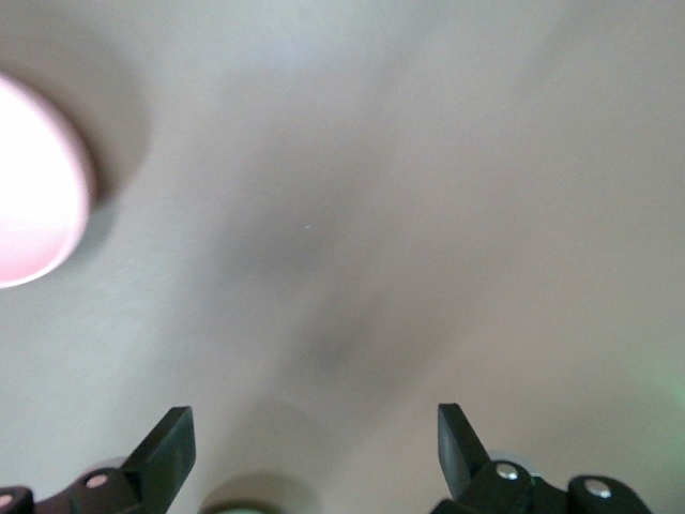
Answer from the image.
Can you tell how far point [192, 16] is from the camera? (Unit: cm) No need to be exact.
24 cm or so.
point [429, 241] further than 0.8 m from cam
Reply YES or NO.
NO
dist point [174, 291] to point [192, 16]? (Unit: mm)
approx 194 mm
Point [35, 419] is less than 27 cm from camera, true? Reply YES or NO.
NO
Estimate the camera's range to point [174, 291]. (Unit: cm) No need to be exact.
About 33 cm.
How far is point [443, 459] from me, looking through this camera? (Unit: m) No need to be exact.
Looks like 0.14 m.
